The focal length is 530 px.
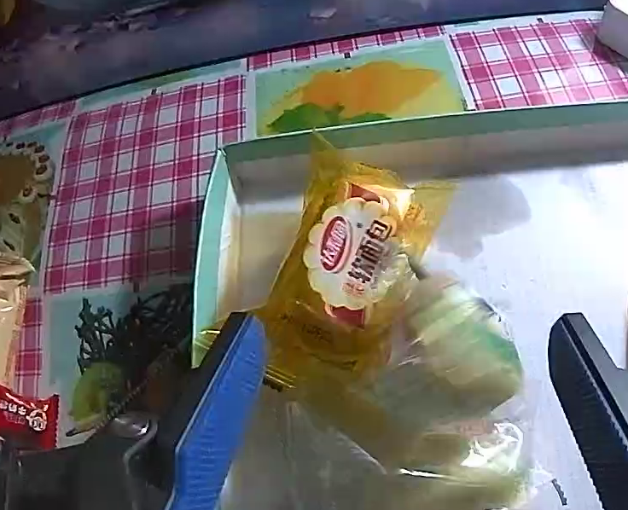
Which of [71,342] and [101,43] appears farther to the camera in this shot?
[101,43]

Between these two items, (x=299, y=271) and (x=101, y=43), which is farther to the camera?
(x=101, y=43)

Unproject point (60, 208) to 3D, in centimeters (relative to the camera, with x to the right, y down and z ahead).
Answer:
(-15.1, -2.2, 28.3)

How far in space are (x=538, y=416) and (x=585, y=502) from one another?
0.042m

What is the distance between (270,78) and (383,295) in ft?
0.544

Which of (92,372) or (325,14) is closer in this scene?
(92,372)

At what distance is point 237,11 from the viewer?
281 mm

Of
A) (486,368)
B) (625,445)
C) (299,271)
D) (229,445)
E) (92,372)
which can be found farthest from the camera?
(92,372)

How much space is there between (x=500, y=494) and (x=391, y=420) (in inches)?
1.69

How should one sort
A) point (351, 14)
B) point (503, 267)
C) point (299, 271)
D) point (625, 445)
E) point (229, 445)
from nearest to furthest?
1. point (625, 445)
2. point (229, 445)
3. point (299, 271)
4. point (503, 267)
5. point (351, 14)

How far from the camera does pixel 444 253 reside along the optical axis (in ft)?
0.746

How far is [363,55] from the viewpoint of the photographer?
288mm

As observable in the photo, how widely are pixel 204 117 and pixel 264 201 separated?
0.242 feet

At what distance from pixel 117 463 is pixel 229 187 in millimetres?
186

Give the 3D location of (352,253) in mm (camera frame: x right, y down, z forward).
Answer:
(14, 0, 188)

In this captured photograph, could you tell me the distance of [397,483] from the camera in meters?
0.154

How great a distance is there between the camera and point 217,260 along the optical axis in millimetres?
228

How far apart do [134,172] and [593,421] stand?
0.861 feet

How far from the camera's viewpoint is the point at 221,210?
238mm

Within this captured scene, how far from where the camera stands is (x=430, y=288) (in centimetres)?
17.8

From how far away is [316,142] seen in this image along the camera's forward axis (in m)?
0.233

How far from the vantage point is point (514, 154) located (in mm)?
236

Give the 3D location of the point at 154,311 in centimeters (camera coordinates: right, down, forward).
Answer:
(-7.8, 2.9, 24.6)
